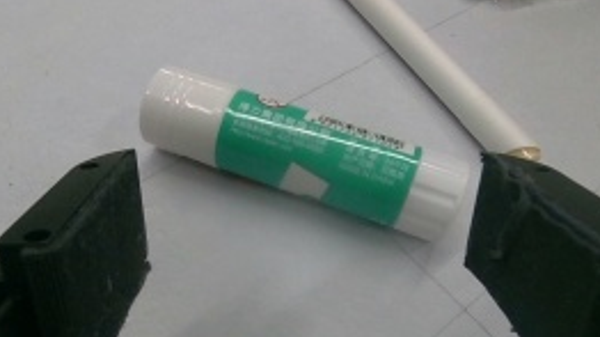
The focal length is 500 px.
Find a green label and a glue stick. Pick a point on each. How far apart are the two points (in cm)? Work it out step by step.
Green label: at (289, 147), depth ≈ 14.1 cm
Glue stick: at (319, 157), depth ≈ 14.0 cm
Gap across the image ≈ 0.9 cm
Depth gap = 14.1 - 14.0 = 0.1 cm
Distance = √(gap across the image² + depth gap²) = √(0.9² + 0.1²) = 0.9 cm
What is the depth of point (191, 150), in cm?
15.1
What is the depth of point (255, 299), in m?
0.139
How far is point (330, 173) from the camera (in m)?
0.140
